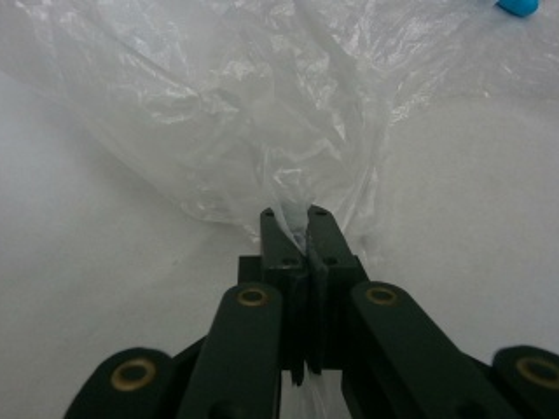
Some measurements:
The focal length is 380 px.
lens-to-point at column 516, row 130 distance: 5.4 in
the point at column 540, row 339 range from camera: 4.2 in
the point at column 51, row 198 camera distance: 4.6 in
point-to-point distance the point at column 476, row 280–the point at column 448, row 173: 1.4 in
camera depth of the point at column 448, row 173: 5.1 in
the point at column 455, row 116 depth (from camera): 5.0 in
